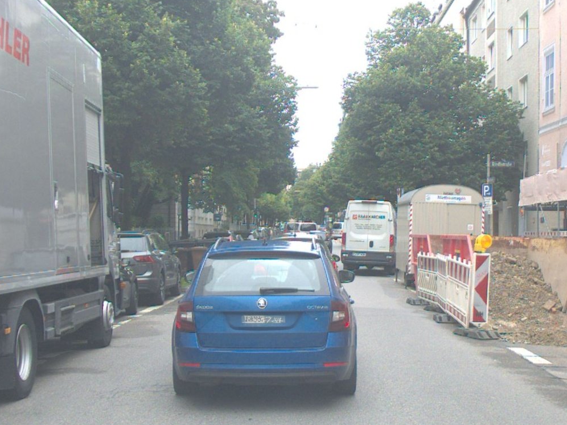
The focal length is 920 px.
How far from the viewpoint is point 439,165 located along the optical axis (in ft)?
131

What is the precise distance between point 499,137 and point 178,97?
1985 cm

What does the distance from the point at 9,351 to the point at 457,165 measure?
3265cm

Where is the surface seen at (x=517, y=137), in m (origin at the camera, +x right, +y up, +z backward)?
(10.71, 3.27, -41.94)

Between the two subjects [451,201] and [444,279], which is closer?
[444,279]

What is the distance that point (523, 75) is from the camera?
4173 cm

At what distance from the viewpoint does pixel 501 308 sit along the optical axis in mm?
15587

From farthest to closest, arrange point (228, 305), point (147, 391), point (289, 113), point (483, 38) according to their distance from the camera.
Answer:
point (483, 38), point (289, 113), point (147, 391), point (228, 305)

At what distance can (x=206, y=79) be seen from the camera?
24.9 meters

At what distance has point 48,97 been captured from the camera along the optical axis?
31.6 ft

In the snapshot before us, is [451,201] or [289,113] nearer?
[451,201]

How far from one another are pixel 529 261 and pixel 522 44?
27158mm

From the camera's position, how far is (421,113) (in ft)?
128

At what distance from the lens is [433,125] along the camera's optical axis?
126ft

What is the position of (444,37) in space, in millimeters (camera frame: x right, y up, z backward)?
(7353, 7565, -41776)

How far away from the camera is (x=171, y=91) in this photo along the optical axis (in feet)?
75.5

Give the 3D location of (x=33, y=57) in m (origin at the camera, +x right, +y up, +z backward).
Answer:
(-2.46, 1.46, -9.15)

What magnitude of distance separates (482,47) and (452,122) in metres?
14.0

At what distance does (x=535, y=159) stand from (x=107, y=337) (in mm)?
30313

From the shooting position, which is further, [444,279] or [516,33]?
[516,33]

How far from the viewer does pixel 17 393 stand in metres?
8.52

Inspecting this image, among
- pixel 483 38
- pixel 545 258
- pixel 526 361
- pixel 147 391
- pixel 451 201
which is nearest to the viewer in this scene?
pixel 147 391

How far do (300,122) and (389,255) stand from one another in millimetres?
8135
